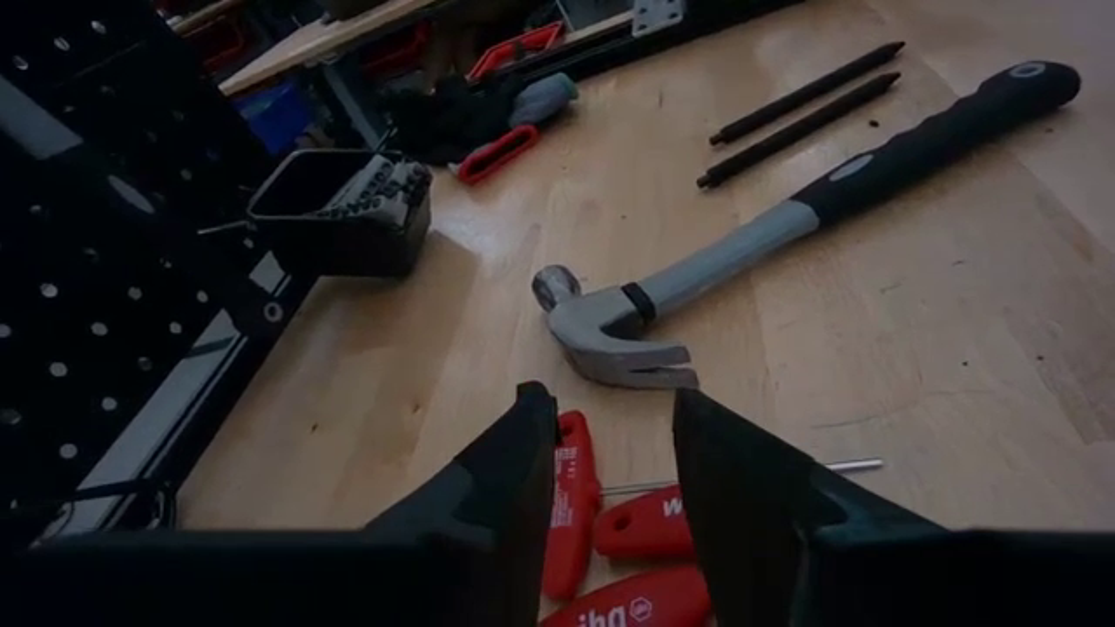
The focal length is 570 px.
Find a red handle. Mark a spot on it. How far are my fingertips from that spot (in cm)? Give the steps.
Where the fingertips would meet: pixel (613, 416), depth ~ 11.0 cm
Red handle: pixel (640, 532), depth ~ 19.9 cm
Forward = object depth - fingertip depth = 19.9 - 11.0 = 8.9 cm
Right of the fingertips ~ 1.8 cm
Down from the fingertips ~ 5.6 cm
Total distance = sqrt(forward**2 + right**2 + down**2) = sqrt(8.9**2 + 1.8**2 + 5.6**2) = 10.7 cm
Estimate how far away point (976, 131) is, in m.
0.28
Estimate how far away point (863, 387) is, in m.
0.22
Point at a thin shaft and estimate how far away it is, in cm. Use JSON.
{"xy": [858, 464], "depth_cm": 19.7}
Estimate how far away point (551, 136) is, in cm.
50.5
